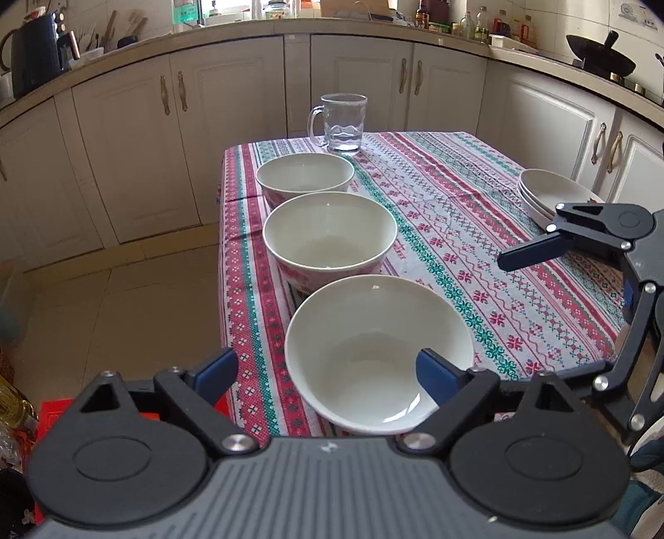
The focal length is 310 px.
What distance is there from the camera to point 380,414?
0.615 feet

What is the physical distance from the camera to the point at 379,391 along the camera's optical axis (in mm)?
200

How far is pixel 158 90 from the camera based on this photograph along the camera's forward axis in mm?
747

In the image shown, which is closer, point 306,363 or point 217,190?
point 306,363

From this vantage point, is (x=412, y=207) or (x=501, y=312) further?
(x=412, y=207)

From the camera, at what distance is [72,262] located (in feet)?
3.325

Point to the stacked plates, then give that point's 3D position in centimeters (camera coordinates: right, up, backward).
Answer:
[548, 195], at (35.6, 13.6, -39.7)

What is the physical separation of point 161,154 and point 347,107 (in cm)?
78.3

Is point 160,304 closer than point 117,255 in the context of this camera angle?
Yes

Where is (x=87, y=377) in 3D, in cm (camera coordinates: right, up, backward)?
(-79.4, -32.2, -75.0)

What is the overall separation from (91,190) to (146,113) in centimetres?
37.0

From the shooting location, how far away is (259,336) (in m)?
0.235

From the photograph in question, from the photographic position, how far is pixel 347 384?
20.1 cm

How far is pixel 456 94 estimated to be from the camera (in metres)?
1.028

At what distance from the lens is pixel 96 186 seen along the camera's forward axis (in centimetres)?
87.4

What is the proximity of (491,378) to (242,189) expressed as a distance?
39.7cm

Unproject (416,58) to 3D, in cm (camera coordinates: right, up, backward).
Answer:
(32.5, 81.5, -89.7)

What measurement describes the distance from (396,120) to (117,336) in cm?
129.8
